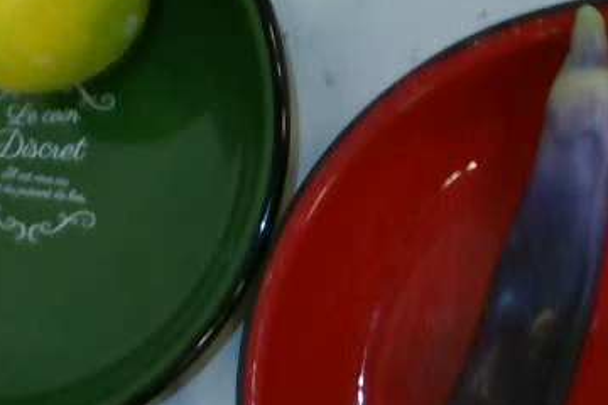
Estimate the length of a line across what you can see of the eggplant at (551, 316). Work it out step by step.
Real size ≈ 2.9 cm
Opposite edges: (492, 296), (585, 328)
Apparent size = √((585 - 492)² + (328 - 296)²) = 98 px
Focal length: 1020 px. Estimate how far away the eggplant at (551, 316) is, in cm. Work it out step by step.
Distance from the camera = focal length × real size / apparent size = 1020 × 2.9 / 98 = 30.2 cm
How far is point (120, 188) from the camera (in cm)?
37.4
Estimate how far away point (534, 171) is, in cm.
30.3
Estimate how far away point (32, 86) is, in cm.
34.5
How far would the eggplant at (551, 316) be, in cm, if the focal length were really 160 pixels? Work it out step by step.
Distance from the camera = focal length × real size / apparent size = 160 × 2.9 / 98 = 4.7 cm
